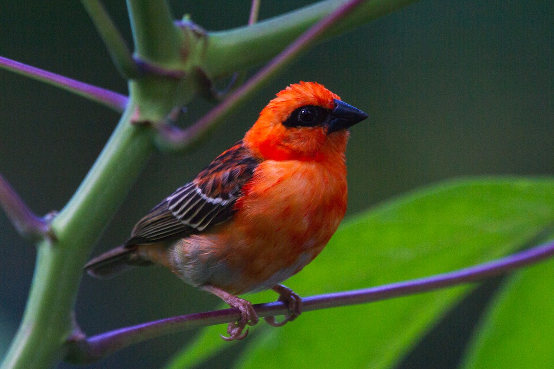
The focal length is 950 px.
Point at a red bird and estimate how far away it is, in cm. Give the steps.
Pixel: (253, 205)
Edge pixels: (96, 276), (359, 110)
Apparent size = √((359 - 96)² + (276 - 110)²) = 311 px
True size ≈ 11.0 cm
Distance from the camera = focal length × true size / apparent size = 950 × 11.0 / 311 = 33.6 cm
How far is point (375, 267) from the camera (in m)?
0.330
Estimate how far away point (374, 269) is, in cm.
33.0
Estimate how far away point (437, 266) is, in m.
0.338
